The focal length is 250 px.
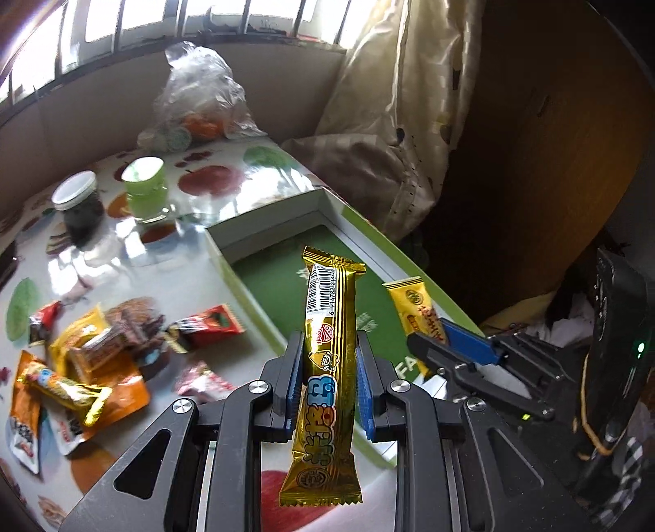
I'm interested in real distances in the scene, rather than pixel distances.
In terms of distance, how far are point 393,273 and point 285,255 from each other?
11.3cm

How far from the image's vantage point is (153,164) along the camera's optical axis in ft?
0.714

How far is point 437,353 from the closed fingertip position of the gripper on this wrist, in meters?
0.074

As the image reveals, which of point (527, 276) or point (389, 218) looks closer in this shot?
point (389, 218)

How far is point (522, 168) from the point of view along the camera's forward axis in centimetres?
55.5

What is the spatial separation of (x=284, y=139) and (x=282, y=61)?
22.6 cm

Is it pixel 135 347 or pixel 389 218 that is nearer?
pixel 135 347

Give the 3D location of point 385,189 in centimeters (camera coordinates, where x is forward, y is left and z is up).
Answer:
(58.7, -14.7, 21.1)

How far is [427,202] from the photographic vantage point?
0.576 metres

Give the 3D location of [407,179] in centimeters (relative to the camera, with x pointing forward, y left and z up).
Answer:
(58.2, -20.8, 24.1)

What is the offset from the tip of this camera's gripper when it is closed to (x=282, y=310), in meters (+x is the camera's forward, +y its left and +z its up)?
(0.084, 0.037, 0.004)

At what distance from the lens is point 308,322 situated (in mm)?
114

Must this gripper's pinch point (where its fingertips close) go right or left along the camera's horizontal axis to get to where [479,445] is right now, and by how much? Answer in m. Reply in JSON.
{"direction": "right", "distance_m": 0.042}

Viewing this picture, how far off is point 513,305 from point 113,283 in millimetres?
1075

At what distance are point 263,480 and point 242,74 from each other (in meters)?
0.684

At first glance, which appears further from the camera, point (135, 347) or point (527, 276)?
point (527, 276)

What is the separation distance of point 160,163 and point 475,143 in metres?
0.833

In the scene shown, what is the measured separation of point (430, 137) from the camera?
1.664ft

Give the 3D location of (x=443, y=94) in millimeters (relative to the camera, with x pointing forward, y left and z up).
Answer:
(430, -278, 423)

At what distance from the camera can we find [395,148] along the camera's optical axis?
0.554m

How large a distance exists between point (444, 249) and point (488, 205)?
9.78 inches

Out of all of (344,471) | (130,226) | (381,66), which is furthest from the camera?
(381,66)

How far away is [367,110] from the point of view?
0.579 metres

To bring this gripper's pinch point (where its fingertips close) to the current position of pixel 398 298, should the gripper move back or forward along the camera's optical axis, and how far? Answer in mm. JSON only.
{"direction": "forward", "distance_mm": 42}

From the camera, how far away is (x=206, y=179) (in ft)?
1.036

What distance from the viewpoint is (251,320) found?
202 mm

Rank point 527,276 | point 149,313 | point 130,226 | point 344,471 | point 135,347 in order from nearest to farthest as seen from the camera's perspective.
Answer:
point 344,471, point 135,347, point 149,313, point 130,226, point 527,276
